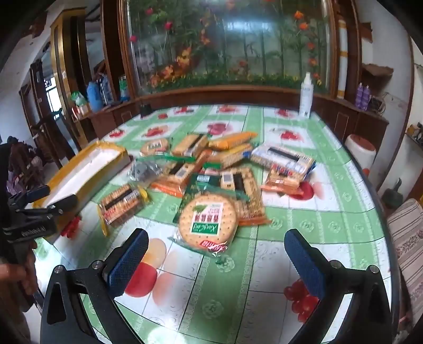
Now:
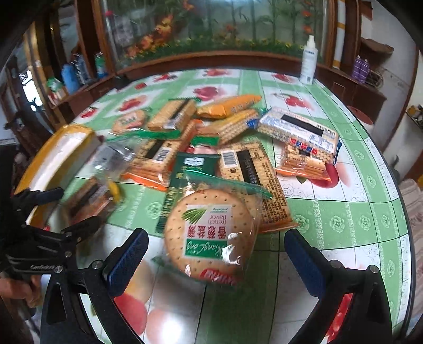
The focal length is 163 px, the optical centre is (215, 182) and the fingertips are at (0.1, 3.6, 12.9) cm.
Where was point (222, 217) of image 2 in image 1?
[217, 209]
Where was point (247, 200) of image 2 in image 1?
[236, 203]
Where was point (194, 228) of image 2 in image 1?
[199, 216]
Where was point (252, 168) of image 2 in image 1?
[242, 185]
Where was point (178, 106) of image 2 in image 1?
[194, 139]
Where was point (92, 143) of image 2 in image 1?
[124, 159]
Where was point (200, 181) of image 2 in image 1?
[205, 189]
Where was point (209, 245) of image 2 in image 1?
[207, 226]
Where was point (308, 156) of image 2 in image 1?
[285, 177]
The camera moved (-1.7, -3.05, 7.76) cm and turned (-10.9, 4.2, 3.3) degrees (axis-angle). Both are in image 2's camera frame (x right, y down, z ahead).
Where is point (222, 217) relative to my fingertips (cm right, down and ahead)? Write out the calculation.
In image 1: (217, 209)
Lens distortion: small
Without the rotation = (217, 209) rotated by (10.9, -4.2, -3.3) degrees = (206, 178)
Parallax in y = 178 - 217 = -39 px
Pixels from centre = 178 - 182 = -4 px
Depth = (focal length * move down - pixels from centre * move ahead) / parallax = (163 * (-3.05) - (-4) * 7.76) / (-39) = (-497.15 - (-31.04)) / (-39) = -466.11 / (-39) = 12.0 cm
Right of the camera = (x - centre x) * depth / focal length = (222 - 215) * 12.0 / 163 = 0.5 cm
Down from the camera = (y - centre y) * depth / focal length = (217 - 182) * 12.0 / 163 = 2.6 cm
Offset = (right, down, depth) - fingertips = (0.5, 2.6, 12.0) - (0.1, 3.6, 12.9) = (0.4, -1.0, -0.9) cm
Between the fingers? maybe
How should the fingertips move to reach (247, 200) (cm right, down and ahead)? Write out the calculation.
In image 1: (236, 203)
Lens distortion: small
Without the rotation = (236, 203) rotated by (10.9, -4.2, -3.3) degrees = (224, 171)
Parallax in y = 171 - 200 = -29 px
Pixels from centre = 171 - 182 = -11 px
Depth = (focal length * move down - pixels from centre * move ahead) / parallax = (163 * (-3.05) - (-11) * 7.76) / (-29) = (-497.15 - (-85.36)) / (-29) = -411.79 / (-29) = 14.2 cm
Right of the camera = (x - centre x) * depth / focal length = (247 - 215) * 14.2 / 163 = 2.8 cm
Down from the camera = (y - centre y) * depth / focal length = (200 - 182) * 14.2 / 163 = 1.6 cm
Offset = (right, down, depth) - fingertips = (2.8, 1.6, 14.2) - (0.1, 3.6, 12.9) = (2.7, -2.0, 1.3) cm
Between the fingers? no
